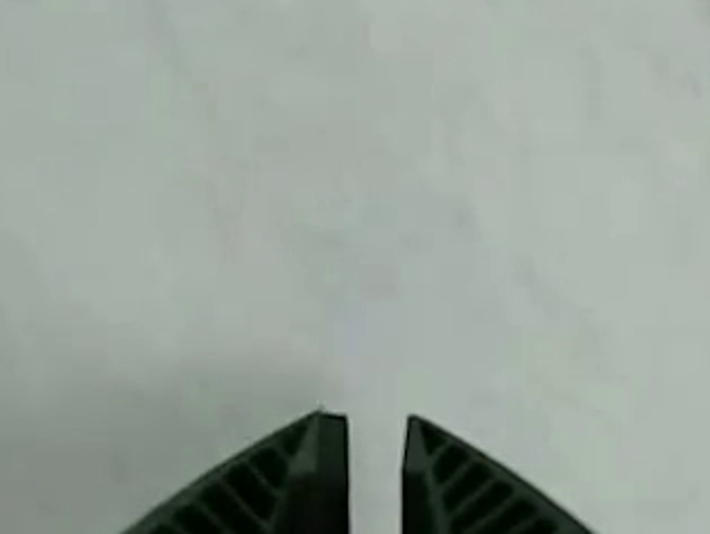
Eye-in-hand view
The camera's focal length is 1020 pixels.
What's the camera depth reading for point x=62, y=315 (cm)?
Roughly 14.7 centimeters.

How far into the scene is point x=523, y=317, counting from the camera (cm)?
Estimated at 14.2 centimeters.

I need the actual distance from point x=249, y=286 to point x=507, y=200, not the on-screen one. (in cm)
Somewhere around 3.9 centimeters.

How far is point x=249, y=286 from me, looking through this camera (cm)?
14.5 centimeters.

What's the distance from my viewpoint to point x=507, y=200 (cm)?
Point x=507, y=200 sits about 14.5 centimeters away.

I'd like the distance from the camera to point x=220, y=489. (in cm)
Around 11.0 centimeters.

Which of these is closer to the viewer: point x=475, y=78 or point x=261, y=498?
That would be point x=261, y=498.

I need the actual distance from point x=261, y=498 to point x=523, y=317, not the on-screen one. (in cm)
The distance is about 4.9 centimeters.

